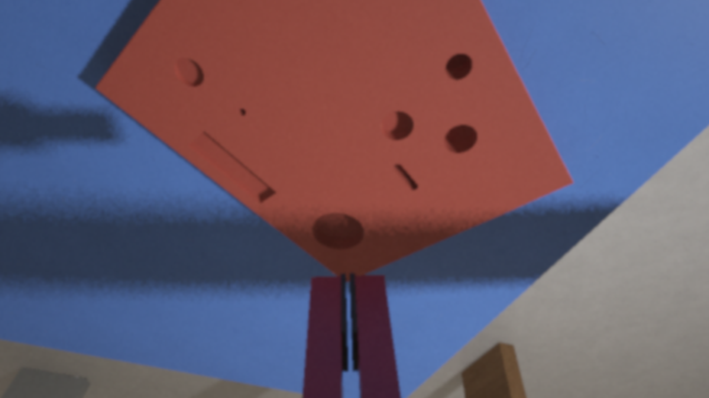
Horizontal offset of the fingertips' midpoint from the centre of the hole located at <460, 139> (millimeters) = 52
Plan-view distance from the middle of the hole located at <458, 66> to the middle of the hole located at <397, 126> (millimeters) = 40
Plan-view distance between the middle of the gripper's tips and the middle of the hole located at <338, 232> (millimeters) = 84
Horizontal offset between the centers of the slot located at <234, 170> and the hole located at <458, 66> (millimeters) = 134
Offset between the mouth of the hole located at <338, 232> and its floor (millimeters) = 11
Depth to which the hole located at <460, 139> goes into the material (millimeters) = 12
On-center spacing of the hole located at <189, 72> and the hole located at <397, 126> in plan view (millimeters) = 105
